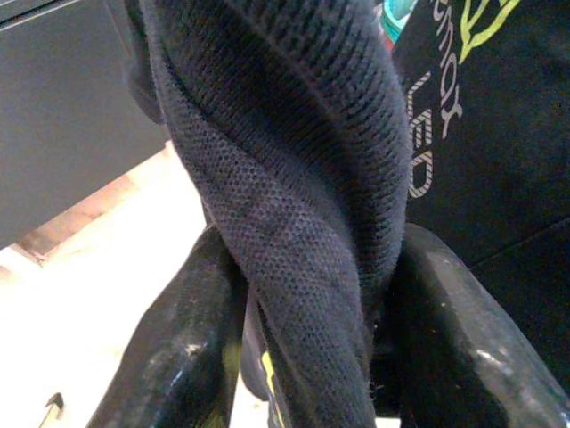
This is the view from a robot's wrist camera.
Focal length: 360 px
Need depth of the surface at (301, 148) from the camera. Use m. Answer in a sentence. The camera sees the surface at (301, 148) at a depth of 0.062m.
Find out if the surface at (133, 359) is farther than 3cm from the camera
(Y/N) Y
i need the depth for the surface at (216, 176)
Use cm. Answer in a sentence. The camera sees the surface at (216, 176) at a depth of 6.0cm.
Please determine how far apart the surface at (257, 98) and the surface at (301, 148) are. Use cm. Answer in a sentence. distance from the surface at (257, 98) to the surface at (301, 148) is roughly 1.1cm
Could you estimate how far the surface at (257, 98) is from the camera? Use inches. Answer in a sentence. Along the camera's viewing axis, the surface at (257, 98) is 2.3in out.
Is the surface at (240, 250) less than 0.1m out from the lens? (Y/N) Y
